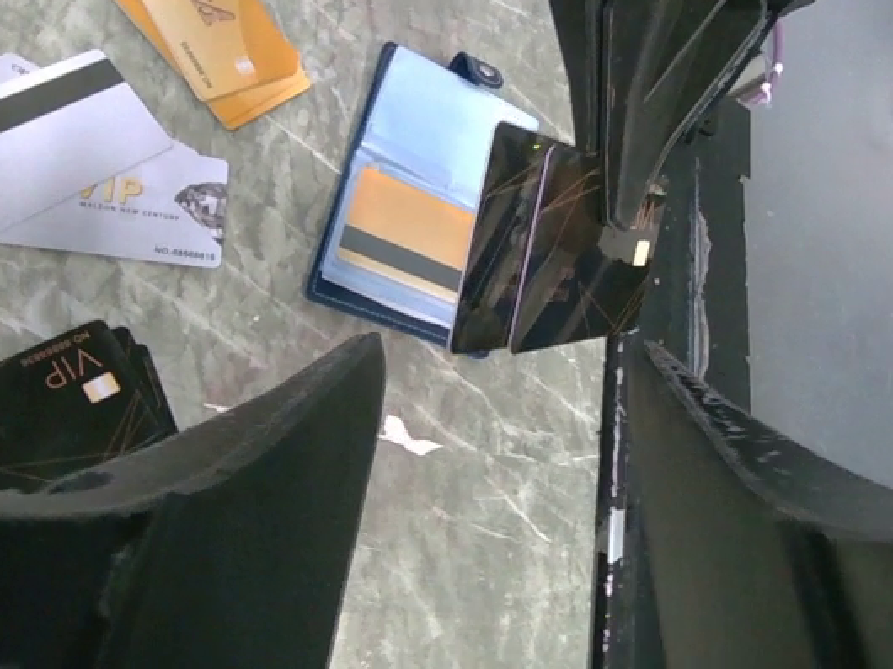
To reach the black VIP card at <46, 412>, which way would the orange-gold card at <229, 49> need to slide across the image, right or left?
left
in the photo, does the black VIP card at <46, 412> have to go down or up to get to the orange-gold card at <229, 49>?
up
